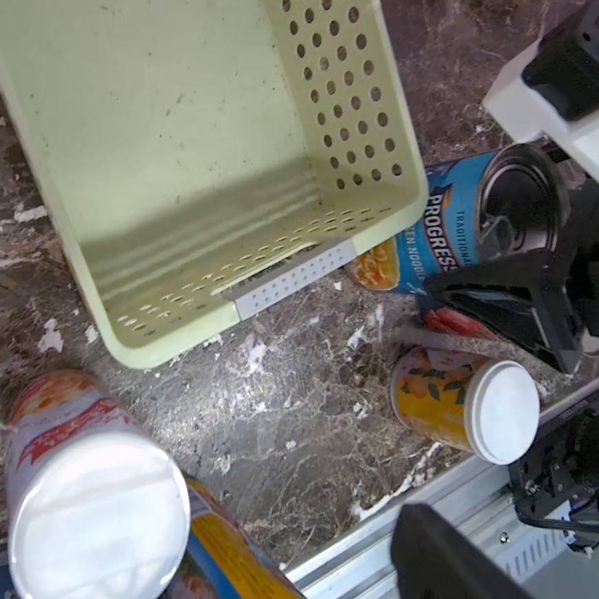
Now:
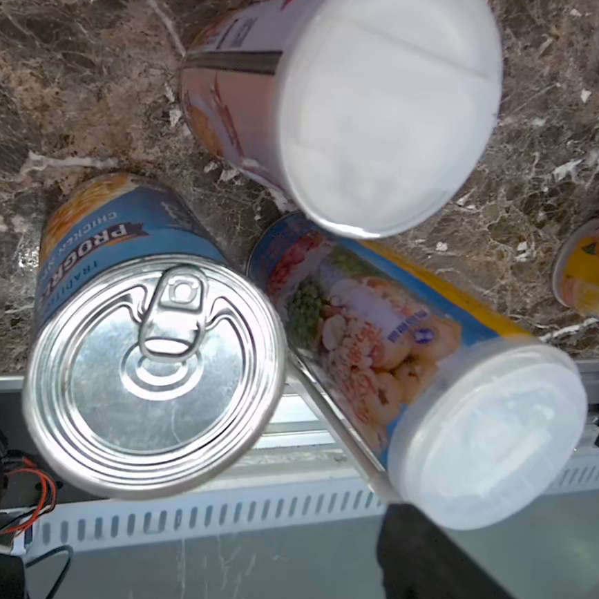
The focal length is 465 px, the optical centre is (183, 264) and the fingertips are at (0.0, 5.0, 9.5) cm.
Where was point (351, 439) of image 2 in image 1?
out of view
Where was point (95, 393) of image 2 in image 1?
out of view
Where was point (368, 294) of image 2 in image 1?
out of view
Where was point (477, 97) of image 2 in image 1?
[164, 493]
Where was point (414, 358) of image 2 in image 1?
out of view
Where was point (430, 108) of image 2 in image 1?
[133, 513]
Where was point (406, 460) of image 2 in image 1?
out of view
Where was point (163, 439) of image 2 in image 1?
out of view
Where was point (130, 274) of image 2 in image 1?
out of view
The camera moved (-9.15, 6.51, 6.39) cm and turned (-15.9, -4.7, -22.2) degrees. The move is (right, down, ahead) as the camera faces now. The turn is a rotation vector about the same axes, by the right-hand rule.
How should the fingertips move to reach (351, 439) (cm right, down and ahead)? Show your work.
In image 1: out of view, so can't triangulate
Depth ≈ 17.2 cm
Right of the camera ≈ 6.2 cm
Down from the camera ≈ 6.1 cm
Offset = (right, down, depth) − fingertips = (6.2, 6.1, 17.2) − (0.0, 5.0, 9.5) = (6.2, 1.1, 7.7) cm
If I closed now, would that point be between the fingertips? no
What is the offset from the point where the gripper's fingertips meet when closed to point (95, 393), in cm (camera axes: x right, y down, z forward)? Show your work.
In image 1: out of view, so can't triangulate
Depth ≈ 14.5 cm
Right of the camera ≈ -2.7 cm
Down from the camera ≈ 3.8 cm
Offset = (right, down, depth) − fingertips = (-2.7, 3.8, 14.5) − (0.0, 5.0, 9.5) = (-2.7, -1.2, 5.0) cm
If I closed now, would that point be between the fingertips? no
